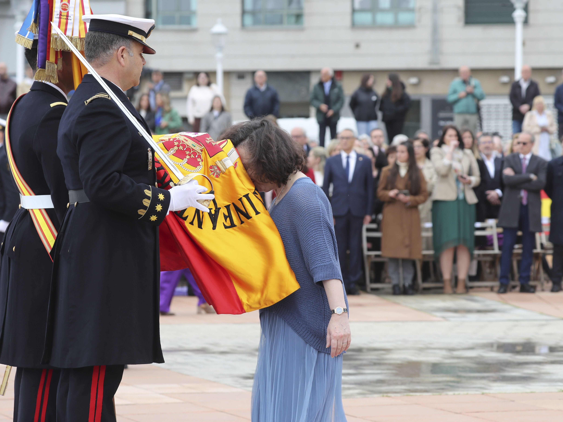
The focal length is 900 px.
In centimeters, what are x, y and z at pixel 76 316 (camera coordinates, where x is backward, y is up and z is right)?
(-352, -41, -81)

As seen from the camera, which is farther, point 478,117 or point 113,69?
point 478,117

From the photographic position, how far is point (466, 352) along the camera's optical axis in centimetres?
814

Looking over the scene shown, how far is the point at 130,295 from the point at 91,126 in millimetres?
682

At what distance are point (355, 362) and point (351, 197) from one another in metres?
5.11

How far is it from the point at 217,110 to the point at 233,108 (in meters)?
11.7

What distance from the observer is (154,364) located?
294 inches

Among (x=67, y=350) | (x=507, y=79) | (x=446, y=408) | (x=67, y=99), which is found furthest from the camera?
(x=507, y=79)

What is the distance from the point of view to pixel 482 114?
27.0 m

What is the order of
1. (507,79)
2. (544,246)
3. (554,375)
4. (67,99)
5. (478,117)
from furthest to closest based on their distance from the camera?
(507,79) > (478,117) > (544,246) > (554,375) > (67,99)

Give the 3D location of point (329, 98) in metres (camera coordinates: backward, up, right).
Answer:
(-17.78, 2.22, 0.95)

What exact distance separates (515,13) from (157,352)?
19.1 m

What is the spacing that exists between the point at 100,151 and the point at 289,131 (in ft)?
46.8

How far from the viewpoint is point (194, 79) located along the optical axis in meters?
28.2

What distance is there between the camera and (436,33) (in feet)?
90.6

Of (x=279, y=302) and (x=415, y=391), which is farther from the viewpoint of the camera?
(x=415, y=391)

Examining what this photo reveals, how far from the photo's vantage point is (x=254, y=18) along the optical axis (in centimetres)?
2835

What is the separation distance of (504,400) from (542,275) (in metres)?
7.60

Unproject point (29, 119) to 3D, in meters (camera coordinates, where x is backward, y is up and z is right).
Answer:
(-4.00, 0.41, -1.13)

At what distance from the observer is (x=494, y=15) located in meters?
27.6

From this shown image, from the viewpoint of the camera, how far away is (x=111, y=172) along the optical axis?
11.2 ft

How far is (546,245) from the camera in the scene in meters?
13.6

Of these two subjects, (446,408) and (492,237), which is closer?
(446,408)
